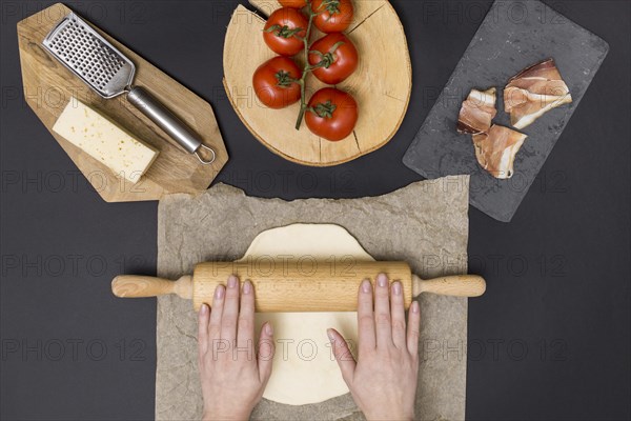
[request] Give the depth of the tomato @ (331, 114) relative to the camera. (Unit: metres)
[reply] The camera is 1.036 m from the tomato @ (331, 114).
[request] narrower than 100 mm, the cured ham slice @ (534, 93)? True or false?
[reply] true
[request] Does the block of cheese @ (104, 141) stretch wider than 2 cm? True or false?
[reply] true
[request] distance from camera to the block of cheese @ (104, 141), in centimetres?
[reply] Roughly 105.8 cm.
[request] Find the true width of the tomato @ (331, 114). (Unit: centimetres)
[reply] roughly 6.2 cm
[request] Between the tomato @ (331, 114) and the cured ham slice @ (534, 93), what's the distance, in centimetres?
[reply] Best guess: 26.2 cm.
